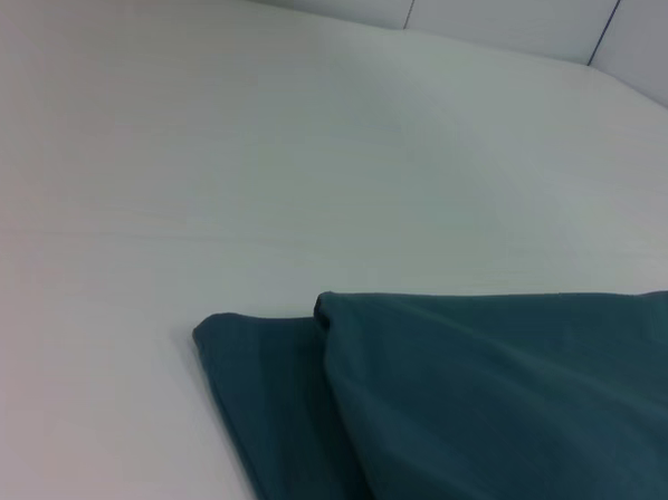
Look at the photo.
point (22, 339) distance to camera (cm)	28
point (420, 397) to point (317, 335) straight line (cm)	6
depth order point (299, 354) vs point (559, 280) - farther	point (559, 280)
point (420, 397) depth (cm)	32
